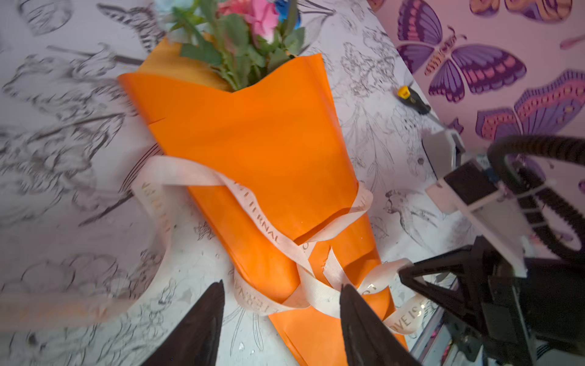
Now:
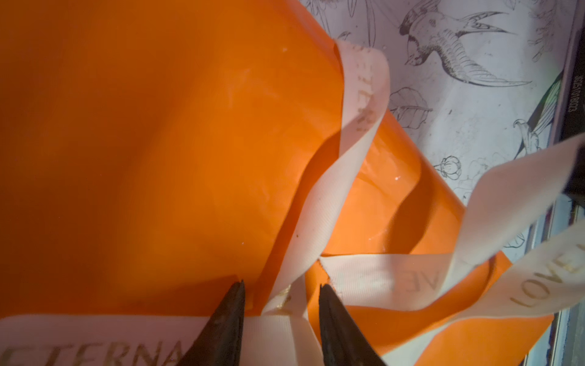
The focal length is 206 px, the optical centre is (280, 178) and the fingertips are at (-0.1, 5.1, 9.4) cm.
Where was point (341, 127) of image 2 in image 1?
[350, 207]
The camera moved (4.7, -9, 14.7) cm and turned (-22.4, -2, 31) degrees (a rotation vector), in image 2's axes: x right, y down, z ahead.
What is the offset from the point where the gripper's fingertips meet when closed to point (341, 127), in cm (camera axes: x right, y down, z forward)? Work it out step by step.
Match in image 1: (350, 207)
Lens distortion: small, but non-square pixels can throw off triangulation
Depth by eye ≈ 9.9 cm
Right of the camera ≈ 2.9 cm
Down from the camera ≈ -2.3 cm
From the fingertips = (right, down, depth) - fingertips = (2.9, -2.3, 9.9) - (-0.1, 5.1, 9.4) = (3.0, -7.4, 0.5) cm
Is that point where the fingertips would close? no
